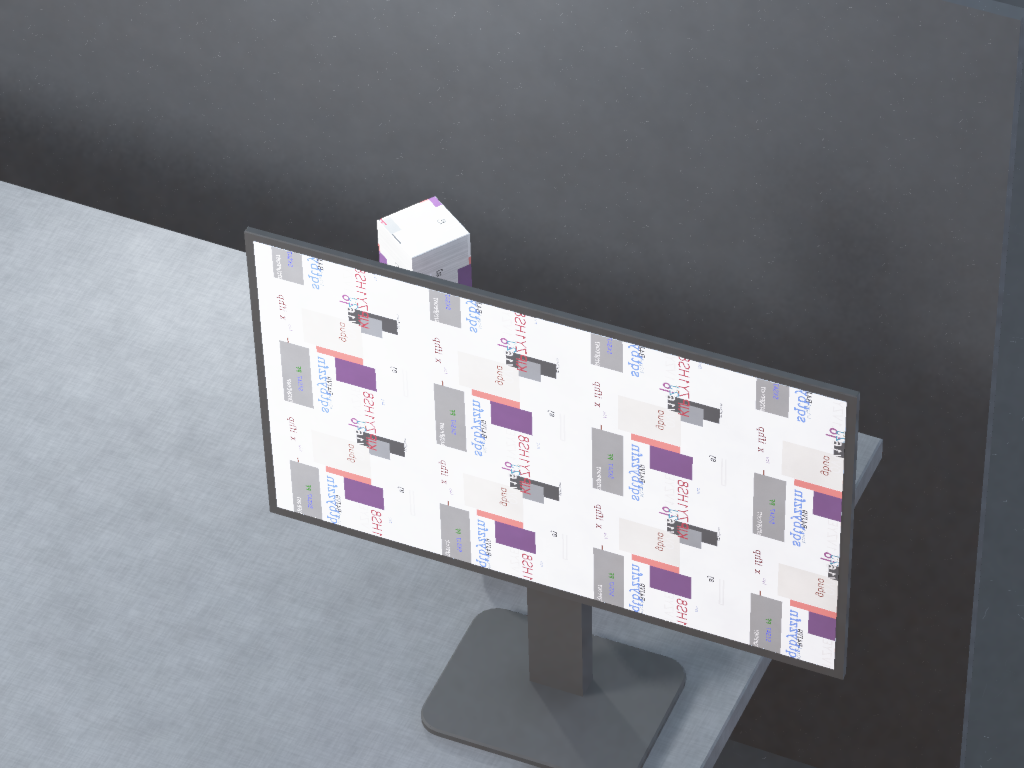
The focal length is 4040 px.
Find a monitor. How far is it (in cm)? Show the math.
Location: (556, 489)
Edges: (265, 462), (848, 619)
Apparent size = sqrt((848 - 265)^2 + (619 - 462)^2) = 604 px
Real size: about 57.6 cm
Distance = focal length * real size / apparent size = 4040 * 57.6 / 604 = 385.3 cm
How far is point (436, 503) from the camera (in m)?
3.719
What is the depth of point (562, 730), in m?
3.806
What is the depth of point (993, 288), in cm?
436.2
